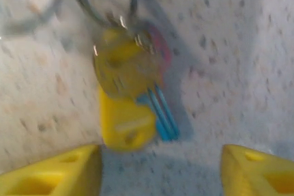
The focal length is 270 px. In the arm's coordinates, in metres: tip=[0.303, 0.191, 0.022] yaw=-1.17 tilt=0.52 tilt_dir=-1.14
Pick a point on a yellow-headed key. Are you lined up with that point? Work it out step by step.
Yellow-headed key: pixel (122, 120)
Where the gripper would land: (148, 140)
Gap right in the picture ≈ -0.009 m
Gap up in the picture ≈ 0.014 m
Picture right, in the arm's axes = (cos(yaw), sin(yaw)) = (cos(-1.17), sin(-1.17)) = (0.390, -0.921)
Picture up, in the arm's axes = (-sin(yaw), cos(yaw)) = (0.921, 0.390)
Move = gap right × picture right + gap up × picture up = -0.009 × (0.390, -0.921) + 0.014 × (0.921, 0.390) = (0.009, 0.014) m
Goal = tip + move = (0.303, 0.191) + (0.009, 0.014) = (0.312, 0.205) m
Length of the move = √(0.009² + 0.014²) = 0.017 m
Lined up (within 0.02 m)? 0.017 < 0.02, so yes
